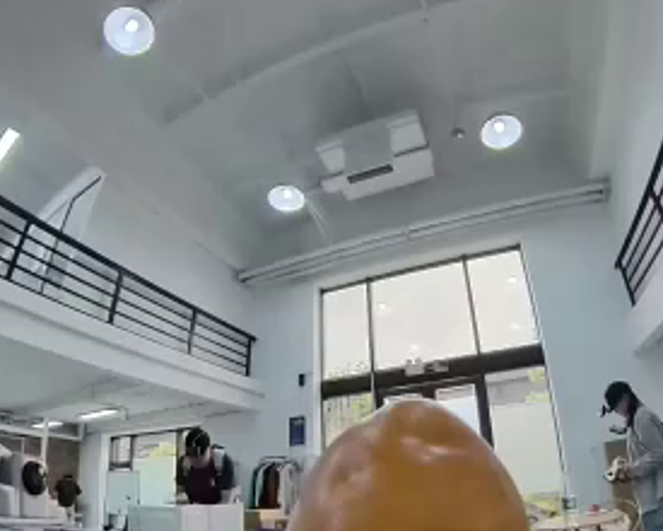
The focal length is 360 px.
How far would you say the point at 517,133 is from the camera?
4.001 m

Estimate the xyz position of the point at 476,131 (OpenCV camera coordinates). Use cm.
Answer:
(195.3, -197.8, 497.7)

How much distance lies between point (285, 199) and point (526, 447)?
4.582 metres

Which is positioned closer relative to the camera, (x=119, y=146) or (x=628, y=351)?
(x=628, y=351)

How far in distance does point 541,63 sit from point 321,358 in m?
5.059

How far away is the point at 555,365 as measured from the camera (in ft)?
12.544

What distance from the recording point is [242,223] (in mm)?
6570

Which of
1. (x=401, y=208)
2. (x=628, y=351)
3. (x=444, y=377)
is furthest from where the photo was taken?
(x=401, y=208)

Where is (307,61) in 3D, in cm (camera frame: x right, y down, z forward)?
(-34.7, -245.8, 441.7)

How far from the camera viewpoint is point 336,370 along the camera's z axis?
541.9 centimetres

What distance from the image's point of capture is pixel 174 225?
5.461m

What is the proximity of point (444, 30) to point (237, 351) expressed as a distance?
5161mm

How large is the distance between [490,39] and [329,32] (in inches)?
72.25

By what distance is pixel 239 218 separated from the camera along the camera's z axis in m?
6.522

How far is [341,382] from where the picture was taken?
5.287 m

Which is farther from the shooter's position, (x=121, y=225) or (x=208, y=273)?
(x=208, y=273)

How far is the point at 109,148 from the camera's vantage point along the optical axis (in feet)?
15.348

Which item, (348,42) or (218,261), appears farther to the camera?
(218,261)

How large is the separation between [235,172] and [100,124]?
6.624 feet

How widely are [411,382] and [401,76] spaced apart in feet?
13.205

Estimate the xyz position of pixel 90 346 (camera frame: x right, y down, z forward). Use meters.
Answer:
(-2.608, 0.722, 3.651)

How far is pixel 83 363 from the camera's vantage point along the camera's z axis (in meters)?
3.595

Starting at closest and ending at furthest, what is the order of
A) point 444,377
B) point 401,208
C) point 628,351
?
point 628,351
point 444,377
point 401,208
